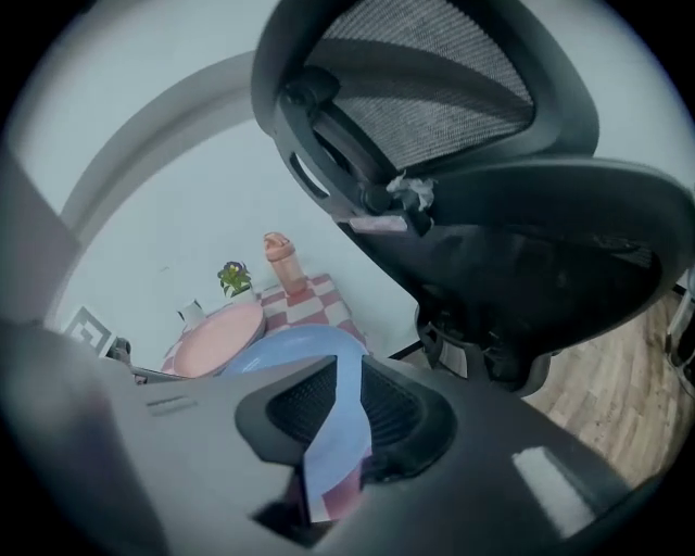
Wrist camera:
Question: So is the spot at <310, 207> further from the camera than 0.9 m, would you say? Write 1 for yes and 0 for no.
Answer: 0

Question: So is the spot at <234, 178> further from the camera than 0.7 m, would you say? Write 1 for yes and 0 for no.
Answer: 0

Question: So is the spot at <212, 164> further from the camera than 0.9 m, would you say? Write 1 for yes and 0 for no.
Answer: 0

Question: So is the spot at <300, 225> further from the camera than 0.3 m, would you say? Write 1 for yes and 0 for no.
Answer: 1

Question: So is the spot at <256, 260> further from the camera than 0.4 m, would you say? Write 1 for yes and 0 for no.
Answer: 1

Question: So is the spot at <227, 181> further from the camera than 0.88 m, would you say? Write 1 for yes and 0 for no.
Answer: 0

